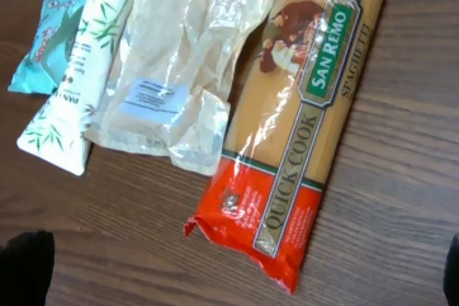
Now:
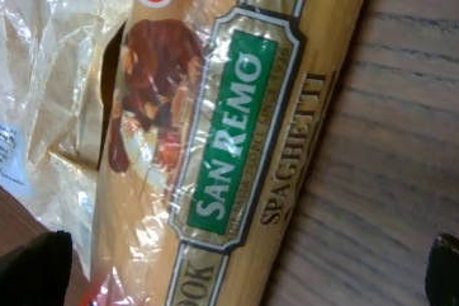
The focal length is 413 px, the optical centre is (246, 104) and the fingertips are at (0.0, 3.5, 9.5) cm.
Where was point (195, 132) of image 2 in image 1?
[315, 44]
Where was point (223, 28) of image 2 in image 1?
[330, 1]
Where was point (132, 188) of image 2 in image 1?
[277, 76]
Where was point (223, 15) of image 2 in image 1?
out of view
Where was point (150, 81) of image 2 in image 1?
[294, 25]
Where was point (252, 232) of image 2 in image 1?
[336, 99]
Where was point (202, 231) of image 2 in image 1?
[313, 95]
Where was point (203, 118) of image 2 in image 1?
[320, 36]
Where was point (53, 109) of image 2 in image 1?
[206, 71]
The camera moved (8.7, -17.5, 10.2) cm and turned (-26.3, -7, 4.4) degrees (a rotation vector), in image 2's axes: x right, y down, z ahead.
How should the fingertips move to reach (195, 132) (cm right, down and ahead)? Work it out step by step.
In image 1: (315, 44)
Lens distortion: small
Without the rotation = (315, 44) rotated by (26.3, 7, -4.4) degrees = (375, -196)
Shift in y = -196 − 132 = -328 px
Pixels from centre = -196 − 104 = -300 px
Depth = (focal length × move down − pixels from centre × move ahead) / shift = (413 × (-17.5) − (-300) × 10.2) / (-328) = (-7227.5 − (-3060)) / (-328) = -4167.5 / (-328) = 12.7 cm
Right of the camera = (x − centre x) × depth / focal length = (195 − 246) × 12.7 / 413 = -1.6 cm
Down from the camera = (y − centre y) × depth / focal length = (132 − 104) × 12.7 / 413 = 0.9 cm
From the fingertips = (right, down, depth) − fingertips = (-1.6, 0.9, 12.7) − (0.0, 3.5, 9.5) = (-1.6, -2.6, 3.2) cm
Would closing now pinch that exact spot? no
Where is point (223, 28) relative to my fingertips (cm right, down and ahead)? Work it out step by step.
In image 1: (330, 1)
Lens distortion: small
Without the rotation = (330, 1) rotated by (26.3, 7, -4.4) degrees = (398, -268)
Shift in y = -268 − 28 = -296 px
Pixels from centre = -268 − 104 = -372 px
Depth = (focal length × move down − pixels from centre × move ahead) / shift = (413 × (-17.5) − (-372) × 10.2) / (-296) = (-7227.5 − (-3794.4)) / (-296) = -3433.1 / (-296) = 11.6 cm
Right of the camera = (x − centre x) × depth / focal length = (223 − 246) × 11.6 / 413 = -0.6 cm
Down from the camera = (y − centre y) × depth / focal length = (28 − 104) × 11.6 / 413 = -2.1 cm
From the fingertips = (right, down, depth) − fingertips = (-0.6, -2.1, 11.6) − (0.0, 3.5, 9.5) = (-0.6, -5.6, 2.1) cm
Would closing now pinch that exact spot? no
